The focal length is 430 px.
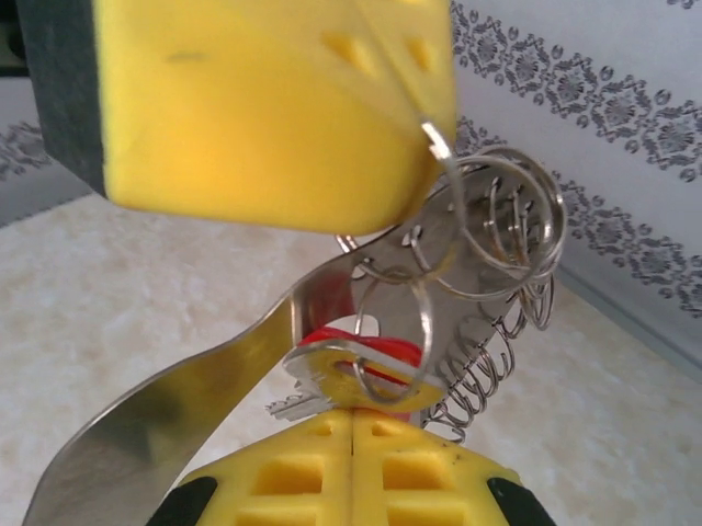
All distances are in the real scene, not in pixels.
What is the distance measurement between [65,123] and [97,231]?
2.015 feet

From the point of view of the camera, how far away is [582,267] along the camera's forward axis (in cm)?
56.8

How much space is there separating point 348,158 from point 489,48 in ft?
1.905

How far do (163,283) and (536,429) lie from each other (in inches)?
18.07

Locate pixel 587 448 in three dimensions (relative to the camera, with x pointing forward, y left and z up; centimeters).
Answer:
(42.5, -23.5, -18.0)

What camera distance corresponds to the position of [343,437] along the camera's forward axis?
0.250 feet

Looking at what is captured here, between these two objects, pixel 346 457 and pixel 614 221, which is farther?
pixel 614 221

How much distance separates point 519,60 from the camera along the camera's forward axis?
0.515m

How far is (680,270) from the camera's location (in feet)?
1.570

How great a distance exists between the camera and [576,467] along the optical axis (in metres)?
0.413

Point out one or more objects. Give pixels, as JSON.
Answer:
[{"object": "shiny flat metal strip", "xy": [165, 437]}, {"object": "little key", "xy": [338, 338]}]

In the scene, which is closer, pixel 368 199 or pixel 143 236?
pixel 368 199

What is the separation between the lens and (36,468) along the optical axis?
0.395 metres

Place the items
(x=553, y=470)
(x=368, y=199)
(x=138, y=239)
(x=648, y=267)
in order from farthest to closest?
1. (x=138, y=239)
2. (x=648, y=267)
3. (x=553, y=470)
4. (x=368, y=199)

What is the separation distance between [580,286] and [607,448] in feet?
0.692

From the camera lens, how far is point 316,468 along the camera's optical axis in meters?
0.070

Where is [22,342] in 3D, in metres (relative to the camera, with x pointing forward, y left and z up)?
(0.478, 0.368, -0.084)

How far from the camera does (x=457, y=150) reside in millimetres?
655
